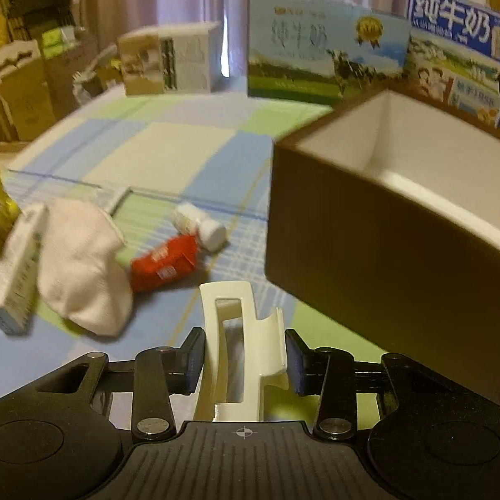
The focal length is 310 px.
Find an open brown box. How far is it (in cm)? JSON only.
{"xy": [390, 273], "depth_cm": 16.3}
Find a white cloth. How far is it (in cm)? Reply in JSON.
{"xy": [82, 261], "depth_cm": 19.2}
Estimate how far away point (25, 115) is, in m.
0.94
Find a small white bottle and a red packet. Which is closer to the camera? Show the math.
Small white bottle: at (199, 223), depth: about 26.0 cm
Red packet: at (166, 261), depth: about 22.7 cm
Compare the depths: 22.7 < 26.0
Closer to the camera: red packet
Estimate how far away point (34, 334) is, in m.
0.21
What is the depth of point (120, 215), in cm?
30.5
